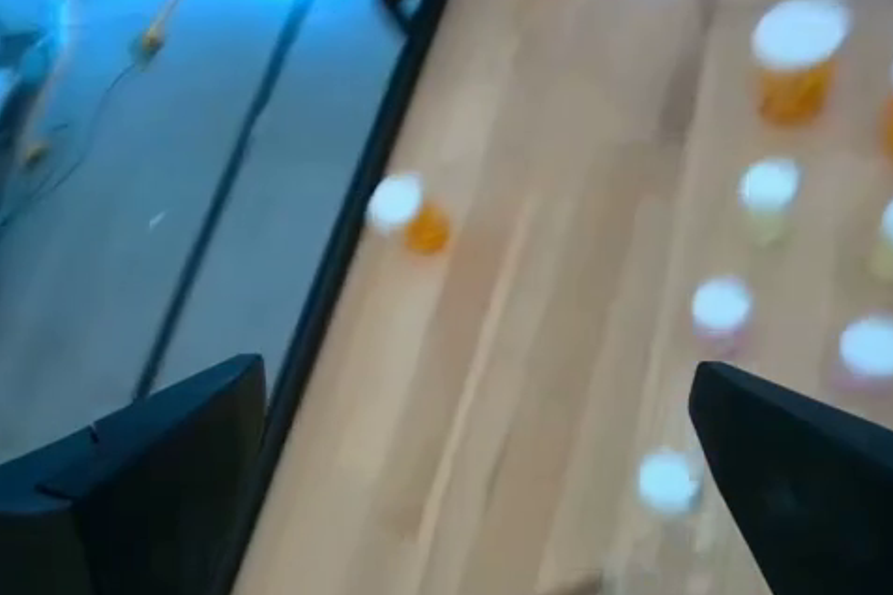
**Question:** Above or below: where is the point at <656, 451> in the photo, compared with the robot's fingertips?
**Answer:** below

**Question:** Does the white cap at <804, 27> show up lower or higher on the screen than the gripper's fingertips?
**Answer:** higher

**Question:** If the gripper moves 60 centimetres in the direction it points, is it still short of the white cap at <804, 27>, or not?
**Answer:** no

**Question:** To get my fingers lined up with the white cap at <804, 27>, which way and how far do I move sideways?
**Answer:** right 19.8 centimetres

